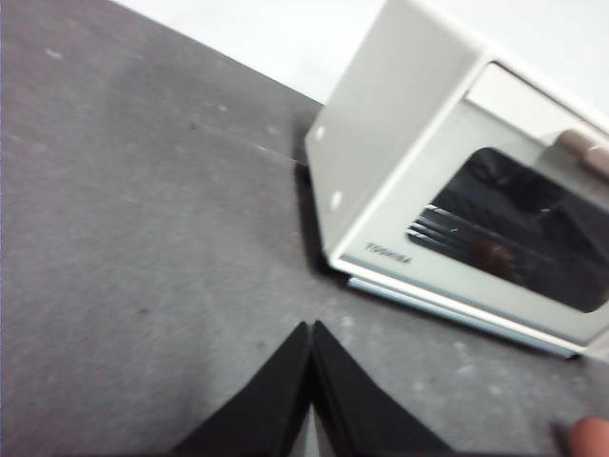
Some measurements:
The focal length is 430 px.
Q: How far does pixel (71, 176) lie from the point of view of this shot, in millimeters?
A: 306
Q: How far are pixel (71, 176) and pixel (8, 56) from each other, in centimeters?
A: 16.7
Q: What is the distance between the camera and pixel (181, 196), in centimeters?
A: 35.2
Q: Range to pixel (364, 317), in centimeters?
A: 35.3
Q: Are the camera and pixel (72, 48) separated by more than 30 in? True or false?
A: False
